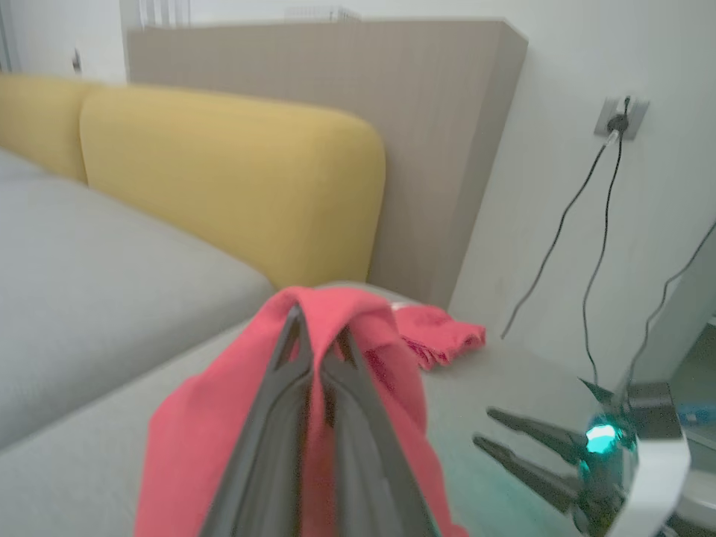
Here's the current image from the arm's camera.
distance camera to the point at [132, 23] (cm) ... 144.7
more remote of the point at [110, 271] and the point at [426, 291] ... point at [426, 291]
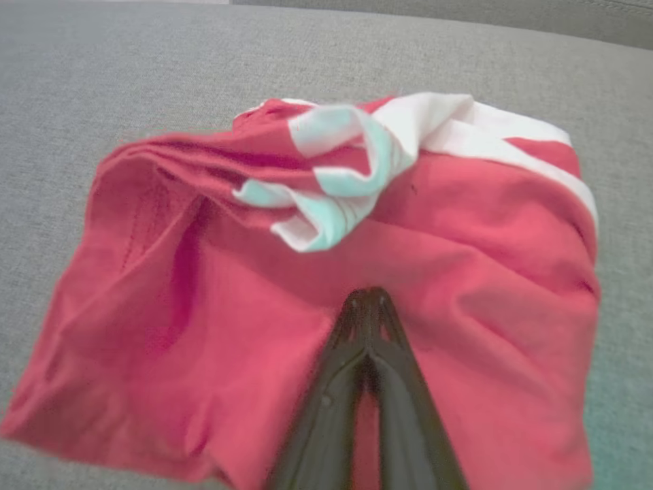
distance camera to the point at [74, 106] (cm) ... 21.1
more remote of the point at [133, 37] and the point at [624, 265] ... point at [133, 37]
